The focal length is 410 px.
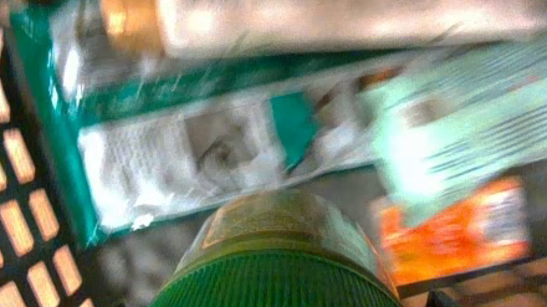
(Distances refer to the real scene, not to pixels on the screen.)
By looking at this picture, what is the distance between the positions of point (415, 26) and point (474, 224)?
11.6 cm

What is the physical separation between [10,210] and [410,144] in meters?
0.21

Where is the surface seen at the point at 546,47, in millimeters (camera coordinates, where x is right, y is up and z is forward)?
(144, 55, 217)

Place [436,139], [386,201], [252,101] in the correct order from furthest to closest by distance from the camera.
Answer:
[386,201] → [252,101] → [436,139]

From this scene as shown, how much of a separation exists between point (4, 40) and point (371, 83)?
0.20m

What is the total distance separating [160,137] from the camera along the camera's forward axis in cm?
22.5

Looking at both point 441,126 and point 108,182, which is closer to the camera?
point 441,126

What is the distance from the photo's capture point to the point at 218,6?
0.19 meters

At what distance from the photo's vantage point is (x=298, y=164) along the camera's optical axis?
233 mm

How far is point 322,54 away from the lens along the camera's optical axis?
22.5 centimetres

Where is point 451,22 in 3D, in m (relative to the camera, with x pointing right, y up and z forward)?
(0.087, 0.064, 0.203)

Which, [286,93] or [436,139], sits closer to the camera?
[436,139]

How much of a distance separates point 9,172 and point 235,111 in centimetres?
12.4

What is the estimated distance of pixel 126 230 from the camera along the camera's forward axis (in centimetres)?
24.0

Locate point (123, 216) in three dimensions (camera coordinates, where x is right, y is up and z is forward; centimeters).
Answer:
(-8.7, -3.7, 23.1)

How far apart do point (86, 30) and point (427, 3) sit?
17.8 cm

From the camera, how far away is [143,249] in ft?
0.84

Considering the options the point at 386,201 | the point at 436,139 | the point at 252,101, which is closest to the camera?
the point at 436,139

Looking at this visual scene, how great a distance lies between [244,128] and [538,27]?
0.16 metres

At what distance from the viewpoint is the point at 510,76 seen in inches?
8.42

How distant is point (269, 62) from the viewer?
0.735 ft

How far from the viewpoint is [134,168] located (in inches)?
8.90

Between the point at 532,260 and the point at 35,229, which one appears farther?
the point at 532,260
